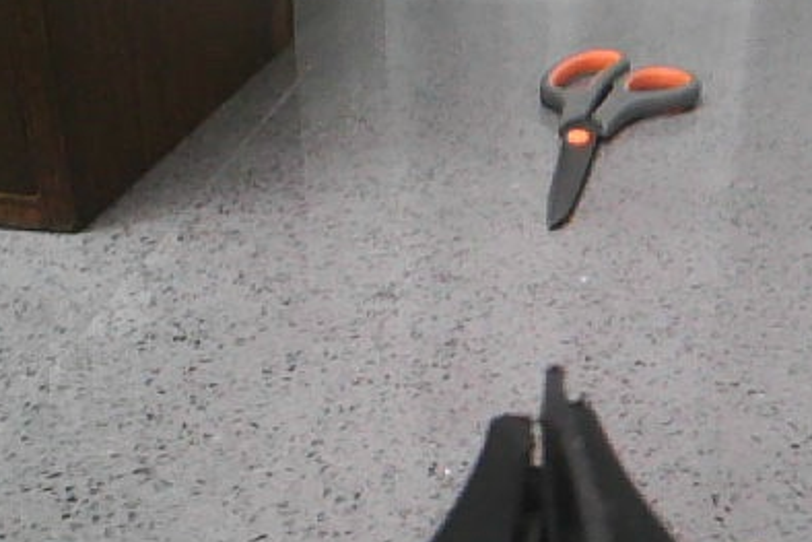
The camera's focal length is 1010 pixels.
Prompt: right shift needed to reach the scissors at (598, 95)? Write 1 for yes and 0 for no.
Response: 1

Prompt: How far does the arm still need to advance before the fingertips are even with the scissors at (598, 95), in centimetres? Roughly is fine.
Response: 38 centimetres more.

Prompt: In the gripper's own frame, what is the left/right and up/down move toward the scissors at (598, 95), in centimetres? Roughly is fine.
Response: You'd move 3 centimetres to the right and 5 centimetres down.

